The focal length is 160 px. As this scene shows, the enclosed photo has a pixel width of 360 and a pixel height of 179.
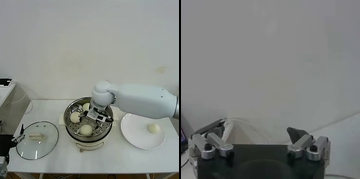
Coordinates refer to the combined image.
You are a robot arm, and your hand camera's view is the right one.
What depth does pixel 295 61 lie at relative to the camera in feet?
2.16

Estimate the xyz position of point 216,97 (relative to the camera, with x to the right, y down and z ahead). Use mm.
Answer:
(-250, 39, 711)

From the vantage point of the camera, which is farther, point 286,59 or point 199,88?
point 199,88

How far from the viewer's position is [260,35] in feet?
2.10

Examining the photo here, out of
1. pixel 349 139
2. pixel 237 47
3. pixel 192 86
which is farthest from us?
pixel 192 86

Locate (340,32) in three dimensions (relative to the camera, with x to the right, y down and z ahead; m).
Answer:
(0.255, -0.209, 0.625)

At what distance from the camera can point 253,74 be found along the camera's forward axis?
678 millimetres

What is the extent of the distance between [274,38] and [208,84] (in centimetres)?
34.9

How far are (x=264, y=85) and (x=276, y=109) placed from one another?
0.12m

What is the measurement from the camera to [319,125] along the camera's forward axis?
719 mm

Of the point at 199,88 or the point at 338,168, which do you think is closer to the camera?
the point at 338,168

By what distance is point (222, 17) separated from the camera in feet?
2.06

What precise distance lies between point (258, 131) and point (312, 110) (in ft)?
0.85

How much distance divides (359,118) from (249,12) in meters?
0.59

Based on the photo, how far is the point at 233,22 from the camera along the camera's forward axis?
2.067 ft

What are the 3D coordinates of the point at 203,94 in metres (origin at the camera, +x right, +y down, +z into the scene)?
(-0.313, 0.021, 0.710)

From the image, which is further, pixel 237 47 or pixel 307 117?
pixel 307 117

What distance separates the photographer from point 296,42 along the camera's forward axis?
64.0 cm

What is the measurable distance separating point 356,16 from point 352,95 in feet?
0.96

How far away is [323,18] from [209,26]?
447 mm

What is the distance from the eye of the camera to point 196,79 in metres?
0.69

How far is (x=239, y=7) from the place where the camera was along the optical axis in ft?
2.02

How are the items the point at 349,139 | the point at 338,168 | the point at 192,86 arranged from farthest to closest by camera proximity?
the point at 192,86
the point at 349,139
the point at 338,168
